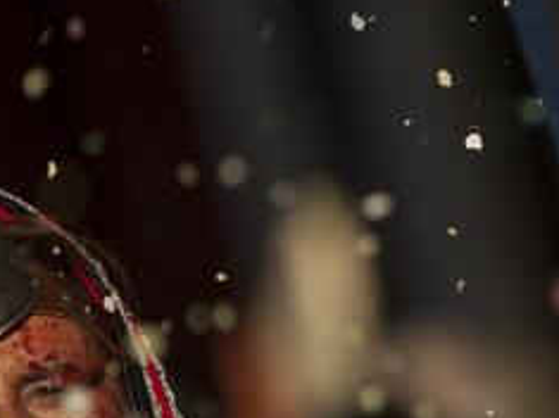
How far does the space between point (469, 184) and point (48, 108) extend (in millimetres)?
1241

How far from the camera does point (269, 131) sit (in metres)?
18.9

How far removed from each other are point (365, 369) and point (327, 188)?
680 mm

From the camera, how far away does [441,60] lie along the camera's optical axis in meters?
18.9

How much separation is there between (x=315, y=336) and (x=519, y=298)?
0.88 metres

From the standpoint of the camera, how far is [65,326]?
35.9 ft

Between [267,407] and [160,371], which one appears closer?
[160,371]

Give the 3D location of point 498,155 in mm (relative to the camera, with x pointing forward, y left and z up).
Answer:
(18772, -619, 151)

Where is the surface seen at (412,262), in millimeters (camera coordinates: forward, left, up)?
(19215, -385, -155)

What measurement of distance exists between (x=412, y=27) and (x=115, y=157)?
118 cm

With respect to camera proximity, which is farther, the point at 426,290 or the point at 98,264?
the point at 426,290

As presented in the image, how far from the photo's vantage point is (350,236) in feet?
63.3

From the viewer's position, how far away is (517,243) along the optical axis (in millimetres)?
18614

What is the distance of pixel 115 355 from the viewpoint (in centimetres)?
1105

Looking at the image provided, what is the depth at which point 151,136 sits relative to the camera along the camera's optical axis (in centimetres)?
1836

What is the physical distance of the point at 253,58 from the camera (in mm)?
18680

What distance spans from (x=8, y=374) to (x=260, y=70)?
802 centimetres

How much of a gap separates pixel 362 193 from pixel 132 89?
904 mm

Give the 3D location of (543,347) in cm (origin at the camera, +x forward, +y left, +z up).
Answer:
(1886, -75, -40)

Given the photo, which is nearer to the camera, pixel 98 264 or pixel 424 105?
pixel 98 264

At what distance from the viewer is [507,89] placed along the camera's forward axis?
765 inches
